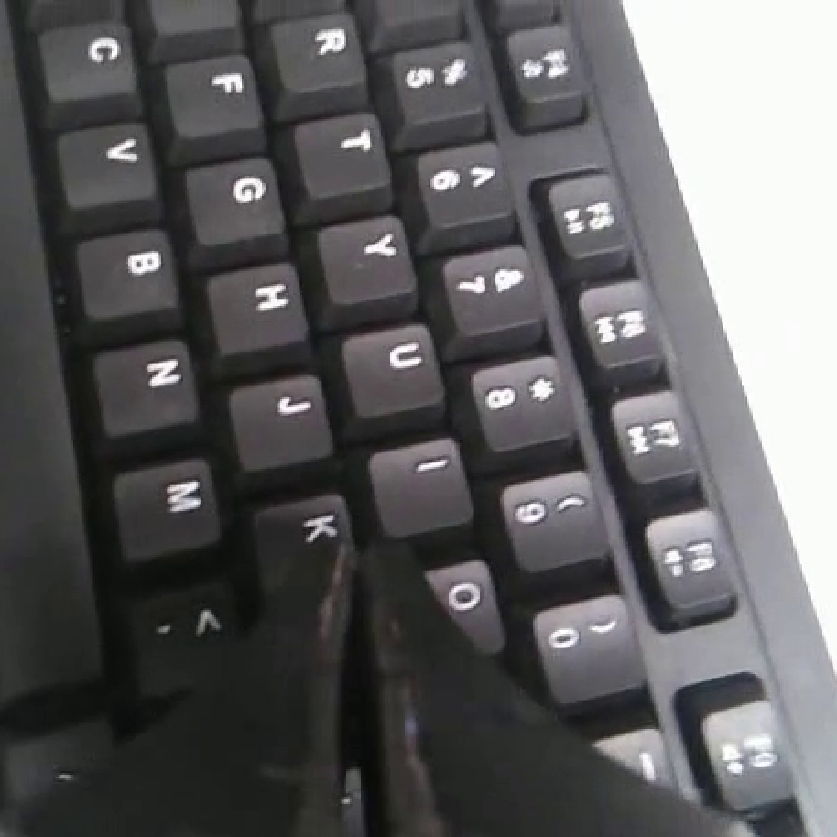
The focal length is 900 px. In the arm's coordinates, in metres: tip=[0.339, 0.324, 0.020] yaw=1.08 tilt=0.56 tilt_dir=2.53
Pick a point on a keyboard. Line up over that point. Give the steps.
Keyboard: at (226, 288)
Spot straight below the gripper: (346, 649)
Error right in the picture ≈ -0.019 m
Error up in the picture ≈ 0.055 m
Picture right, in the arm's axes = (cos(yaw), sin(yaw)) = (cos(1.08), sin(1.08)) = (0.471, 0.882)
Picture up, in the arm's axes = (-sin(yaw), cos(yaw)) = (-0.882, 0.471)
Move = error right × picture right + error up × picture up = -0.019 × (0.471, 0.882) + 0.055 × (-0.882, 0.471) = (-0.057, 0.009) m
Goal = tip + move = (0.339, 0.324) + (-0.057, 0.009) = (0.282, 0.333) m
Distance to move = √((-0.057)² + 0.009²) = 0.058 m
Lined up to begin with (within 0.02 m)? 0.058 ≥ 0.02, so no
